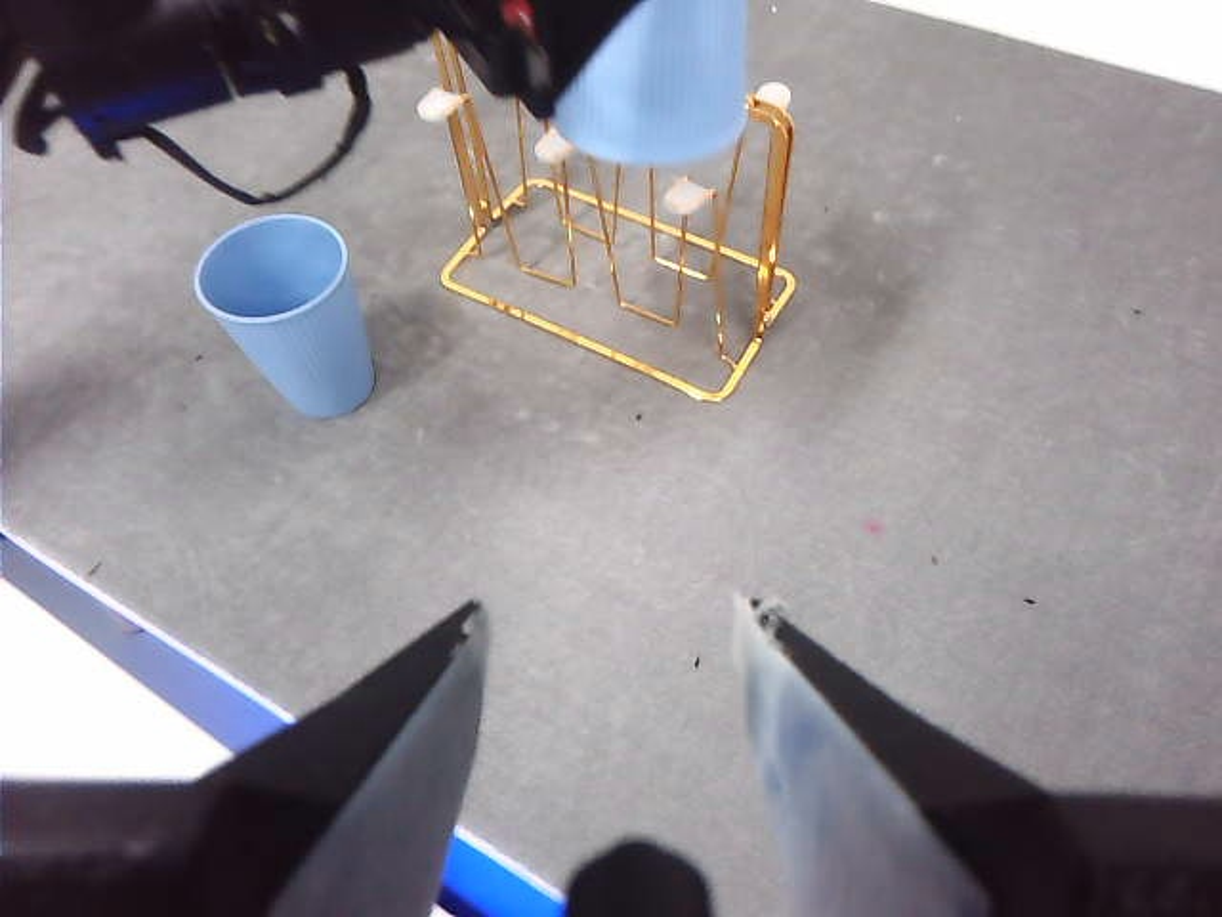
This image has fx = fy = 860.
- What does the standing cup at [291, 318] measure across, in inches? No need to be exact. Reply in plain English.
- A gripper closing on the standing cup at [291, 318] needs an opening of about 3 inches.
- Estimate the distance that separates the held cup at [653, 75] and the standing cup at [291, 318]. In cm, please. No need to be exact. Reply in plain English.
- The standing cup at [291, 318] lies at a distance from the held cup at [653, 75] of about 25 centimeters.
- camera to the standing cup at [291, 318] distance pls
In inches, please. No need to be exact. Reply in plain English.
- Looking through the camera, the standing cup at [291, 318] is about 18 inches away.
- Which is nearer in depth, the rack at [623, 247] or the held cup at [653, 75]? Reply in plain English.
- In this photo, of the rack at [623, 247] and the held cup at [653, 75], the one closer to the camera is the held cup.
